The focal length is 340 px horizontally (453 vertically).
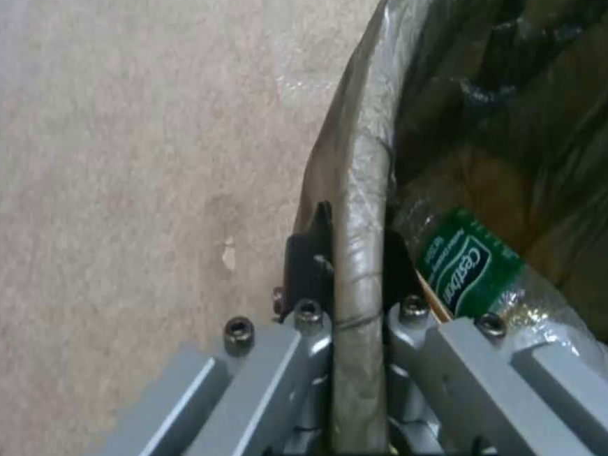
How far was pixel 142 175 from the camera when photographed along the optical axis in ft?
1.371

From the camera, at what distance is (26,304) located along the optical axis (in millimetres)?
375

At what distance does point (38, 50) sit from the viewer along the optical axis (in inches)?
18.27

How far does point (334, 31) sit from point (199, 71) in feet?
0.631

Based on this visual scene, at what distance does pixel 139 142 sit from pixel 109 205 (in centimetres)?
7.1

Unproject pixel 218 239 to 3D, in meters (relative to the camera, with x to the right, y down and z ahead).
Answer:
(-0.099, 0.010, 0.395)

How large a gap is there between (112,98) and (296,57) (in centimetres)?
25.0

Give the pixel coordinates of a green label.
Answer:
[470,272]

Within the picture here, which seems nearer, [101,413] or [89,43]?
[101,413]

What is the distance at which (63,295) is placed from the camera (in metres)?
0.378

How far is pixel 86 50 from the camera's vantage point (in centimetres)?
46.7

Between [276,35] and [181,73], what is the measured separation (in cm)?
13.6

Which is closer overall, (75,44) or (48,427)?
(48,427)

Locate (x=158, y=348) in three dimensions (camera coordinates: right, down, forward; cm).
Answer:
(-15.8, 9.7, 36.3)

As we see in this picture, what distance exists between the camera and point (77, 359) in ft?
1.178

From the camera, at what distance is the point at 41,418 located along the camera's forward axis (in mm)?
343

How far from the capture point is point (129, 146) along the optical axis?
16.89 inches
